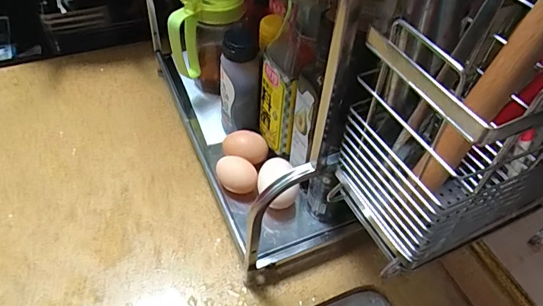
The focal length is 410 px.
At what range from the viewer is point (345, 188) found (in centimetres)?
31.9

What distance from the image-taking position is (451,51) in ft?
0.755

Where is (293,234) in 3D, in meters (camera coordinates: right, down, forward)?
(0.025, 0.091, 0.453)

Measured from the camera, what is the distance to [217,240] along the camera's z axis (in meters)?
0.475

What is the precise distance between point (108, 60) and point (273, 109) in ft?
1.251

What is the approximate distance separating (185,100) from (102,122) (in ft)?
0.407

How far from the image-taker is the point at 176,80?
26.17 inches

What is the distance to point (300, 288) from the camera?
1.456ft

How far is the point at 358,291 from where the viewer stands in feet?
1.490

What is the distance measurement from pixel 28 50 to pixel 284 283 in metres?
0.585

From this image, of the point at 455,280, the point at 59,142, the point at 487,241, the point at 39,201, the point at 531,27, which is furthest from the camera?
the point at 59,142

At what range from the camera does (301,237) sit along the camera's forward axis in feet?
1.476

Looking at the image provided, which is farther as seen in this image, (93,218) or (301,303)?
(93,218)

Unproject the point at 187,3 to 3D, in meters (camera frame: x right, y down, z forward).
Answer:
(-0.098, -0.175, 0.475)

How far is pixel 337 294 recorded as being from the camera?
17.50 inches

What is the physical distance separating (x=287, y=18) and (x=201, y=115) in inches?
8.70

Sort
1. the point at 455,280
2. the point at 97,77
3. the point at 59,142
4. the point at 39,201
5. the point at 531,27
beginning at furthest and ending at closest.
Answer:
the point at 97,77
the point at 59,142
the point at 39,201
the point at 455,280
the point at 531,27

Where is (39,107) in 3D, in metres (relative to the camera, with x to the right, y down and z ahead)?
(-0.351, -0.069, 0.613)

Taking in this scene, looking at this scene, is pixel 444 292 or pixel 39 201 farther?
pixel 39 201

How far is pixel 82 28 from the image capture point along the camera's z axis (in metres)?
0.718

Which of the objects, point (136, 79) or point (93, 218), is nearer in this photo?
point (93, 218)

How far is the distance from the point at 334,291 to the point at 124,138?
352 mm

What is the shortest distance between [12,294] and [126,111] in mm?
284
